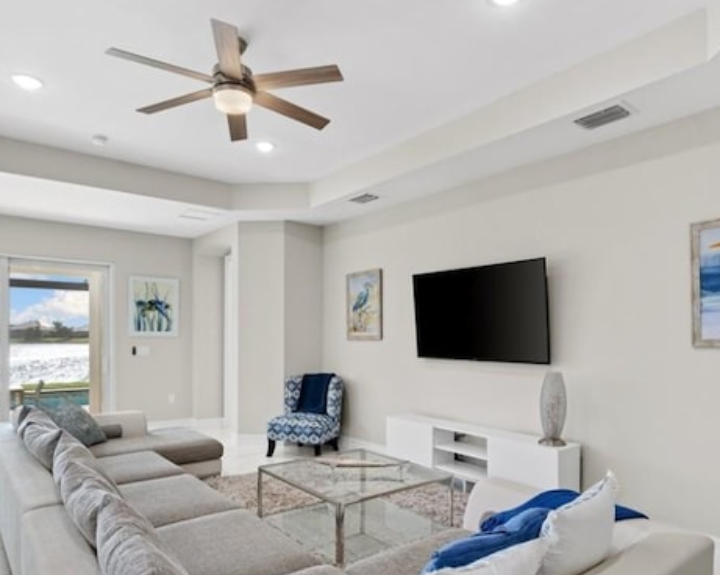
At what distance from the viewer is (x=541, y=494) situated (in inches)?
78.8

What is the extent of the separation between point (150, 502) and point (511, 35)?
10.5 ft

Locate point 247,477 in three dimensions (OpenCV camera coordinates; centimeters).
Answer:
(-101, 171, 440)

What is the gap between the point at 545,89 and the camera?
11.0ft

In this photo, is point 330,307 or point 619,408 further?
point 330,307

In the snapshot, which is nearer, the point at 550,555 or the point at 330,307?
the point at 550,555

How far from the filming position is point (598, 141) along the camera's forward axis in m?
3.67

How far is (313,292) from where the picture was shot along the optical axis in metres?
6.30

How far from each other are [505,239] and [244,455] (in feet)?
11.3

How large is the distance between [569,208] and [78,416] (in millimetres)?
4143

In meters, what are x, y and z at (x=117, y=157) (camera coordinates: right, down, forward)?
(-2.24, -1.19, 4.80)

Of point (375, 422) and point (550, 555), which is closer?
point (550, 555)

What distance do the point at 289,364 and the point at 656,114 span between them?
4369 mm

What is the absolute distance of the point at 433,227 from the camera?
4.97 m

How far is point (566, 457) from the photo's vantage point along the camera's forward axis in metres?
3.44

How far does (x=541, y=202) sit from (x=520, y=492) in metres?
2.48

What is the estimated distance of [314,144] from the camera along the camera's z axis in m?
4.50

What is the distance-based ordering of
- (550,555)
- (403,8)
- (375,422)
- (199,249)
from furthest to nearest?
(199,249) > (375,422) > (403,8) > (550,555)

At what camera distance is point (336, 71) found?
104 inches

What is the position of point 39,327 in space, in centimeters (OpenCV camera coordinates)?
(-383, 50, 606)

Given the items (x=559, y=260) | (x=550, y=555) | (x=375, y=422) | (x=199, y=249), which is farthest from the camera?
(x=199, y=249)

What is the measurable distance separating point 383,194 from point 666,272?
2.62m

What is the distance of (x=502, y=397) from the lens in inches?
166
